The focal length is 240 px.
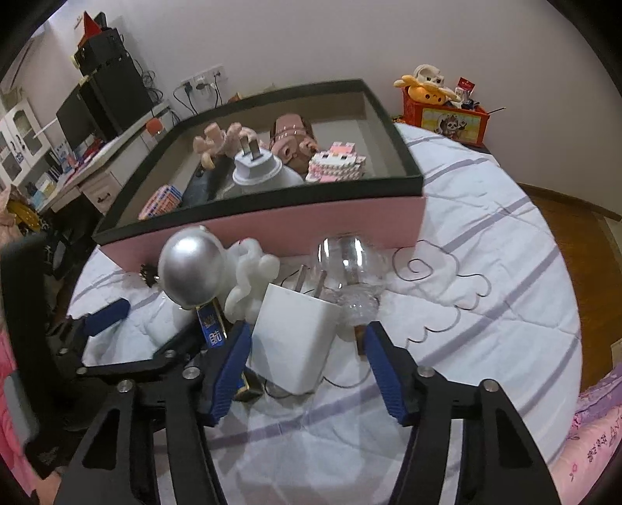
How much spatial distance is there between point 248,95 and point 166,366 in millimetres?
1175

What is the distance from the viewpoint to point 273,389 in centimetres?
12.4

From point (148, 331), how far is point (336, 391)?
0.142m

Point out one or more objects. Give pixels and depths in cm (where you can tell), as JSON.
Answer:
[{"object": "clear bulb", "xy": [350, 264]}, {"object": "white charger plug", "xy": [295, 342], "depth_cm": 11.2}, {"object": "red toy box", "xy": [447, 116], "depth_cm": 64.2}]

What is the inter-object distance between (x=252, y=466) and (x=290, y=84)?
1179 millimetres

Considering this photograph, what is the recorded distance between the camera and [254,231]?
15.3 centimetres

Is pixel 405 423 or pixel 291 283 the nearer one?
pixel 405 423

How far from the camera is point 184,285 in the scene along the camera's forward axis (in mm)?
118

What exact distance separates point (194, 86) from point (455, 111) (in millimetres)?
1139

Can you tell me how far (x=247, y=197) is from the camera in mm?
133

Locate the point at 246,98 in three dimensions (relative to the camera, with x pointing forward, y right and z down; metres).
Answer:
(0.264, -0.083, -0.232)

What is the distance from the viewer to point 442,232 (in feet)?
0.517

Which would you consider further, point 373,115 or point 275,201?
point 373,115

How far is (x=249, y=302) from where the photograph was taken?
0.129m

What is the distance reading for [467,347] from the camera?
0.112m

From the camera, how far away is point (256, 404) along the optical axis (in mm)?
121

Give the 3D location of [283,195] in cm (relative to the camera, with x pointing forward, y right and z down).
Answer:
(13.1, -1.3, -4.0)

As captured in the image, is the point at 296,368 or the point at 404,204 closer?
the point at 296,368
